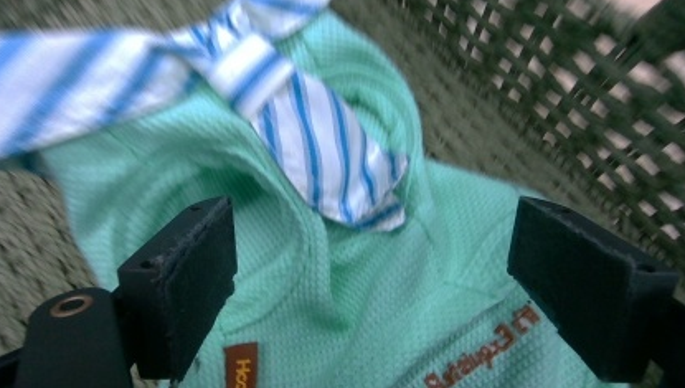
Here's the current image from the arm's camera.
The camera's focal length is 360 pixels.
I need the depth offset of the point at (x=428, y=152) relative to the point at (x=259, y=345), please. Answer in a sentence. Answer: The depth gap between the point at (x=259, y=345) and the farther point at (x=428, y=152) is 2.9 cm.
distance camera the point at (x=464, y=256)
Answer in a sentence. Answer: The depth of the point at (x=464, y=256) is 14.0 cm.
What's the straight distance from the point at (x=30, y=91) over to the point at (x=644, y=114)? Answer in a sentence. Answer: The Euclidean distance from the point at (x=30, y=91) to the point at (x=644, y=114) measures 18.2 cm.
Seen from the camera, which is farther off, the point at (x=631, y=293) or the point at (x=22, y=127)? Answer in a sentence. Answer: Comparing the point at (x=22, y=127) and the point at (x=631, y=293), the more distant object is the point at (x=22, y=127).
